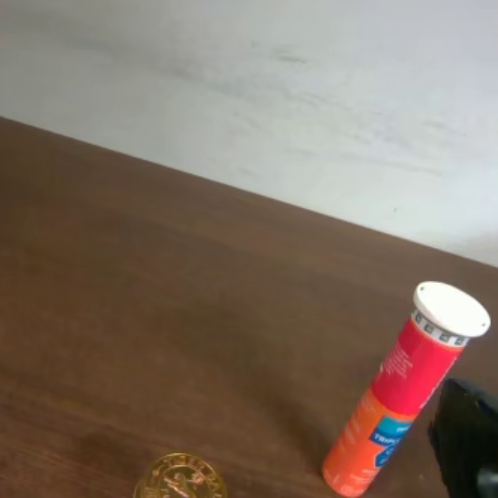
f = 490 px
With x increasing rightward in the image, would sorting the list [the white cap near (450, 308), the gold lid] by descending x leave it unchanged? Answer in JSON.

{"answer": "yes"}

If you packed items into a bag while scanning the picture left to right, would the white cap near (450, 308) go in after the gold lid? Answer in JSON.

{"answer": "yes"}

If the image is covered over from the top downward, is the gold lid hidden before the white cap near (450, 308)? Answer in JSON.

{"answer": "no"}

